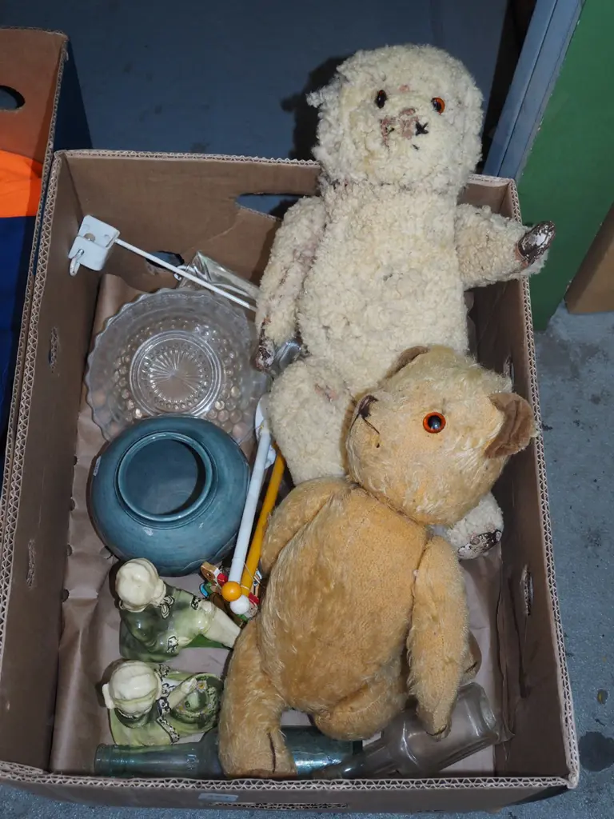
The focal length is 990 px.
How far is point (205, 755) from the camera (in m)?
0.82
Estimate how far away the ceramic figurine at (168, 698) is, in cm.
84.6
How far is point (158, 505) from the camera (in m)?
0.86
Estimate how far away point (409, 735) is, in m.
0.83
